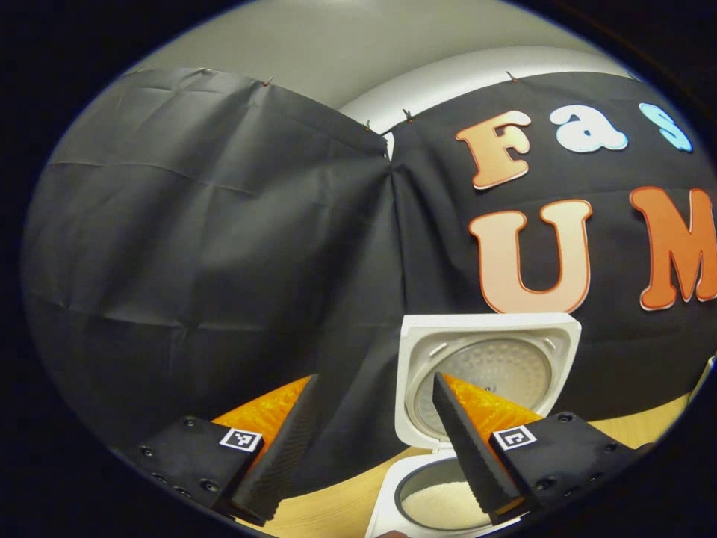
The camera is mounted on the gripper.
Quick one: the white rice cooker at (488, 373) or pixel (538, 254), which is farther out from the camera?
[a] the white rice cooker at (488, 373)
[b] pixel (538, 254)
b
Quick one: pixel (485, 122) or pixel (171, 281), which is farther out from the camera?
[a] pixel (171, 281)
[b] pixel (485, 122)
b
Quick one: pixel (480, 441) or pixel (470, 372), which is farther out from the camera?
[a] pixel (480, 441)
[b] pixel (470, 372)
b
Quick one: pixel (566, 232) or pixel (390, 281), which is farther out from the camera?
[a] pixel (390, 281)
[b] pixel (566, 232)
a
